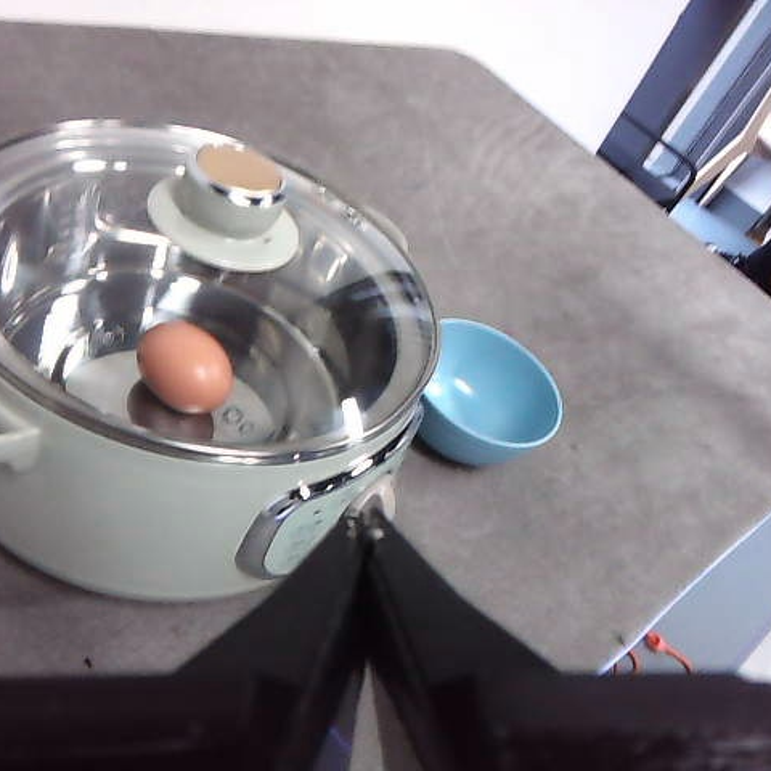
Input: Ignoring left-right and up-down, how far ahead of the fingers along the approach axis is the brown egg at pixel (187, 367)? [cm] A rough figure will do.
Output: 25 cm
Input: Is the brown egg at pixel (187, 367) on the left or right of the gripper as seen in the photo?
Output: left
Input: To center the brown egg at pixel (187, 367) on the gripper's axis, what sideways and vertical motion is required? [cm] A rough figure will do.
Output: left by 9 cm, then down by 5 cm
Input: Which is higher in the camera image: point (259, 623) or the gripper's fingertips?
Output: the gripper's fingertips
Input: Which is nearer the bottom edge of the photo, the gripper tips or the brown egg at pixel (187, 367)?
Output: the gripper tips
